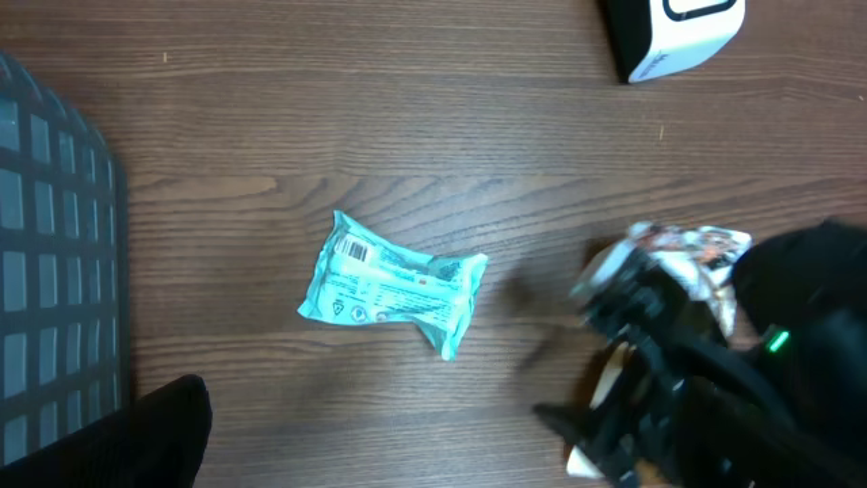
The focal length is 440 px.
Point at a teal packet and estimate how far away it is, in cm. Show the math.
Pixel: (381, 283)
Edges: (317, 262), (472, 309)
Size in pixels = sqrt((472 - 317)^2 + (309 - 262)^2) = 162 px
Actual size ≈ 12.6 cm
Depth = focal length * actual size / size in pixels = 440 * 12.6 / 162 = 34.2 cm
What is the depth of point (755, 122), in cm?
42.6
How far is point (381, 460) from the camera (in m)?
0.348
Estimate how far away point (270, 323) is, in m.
0.343
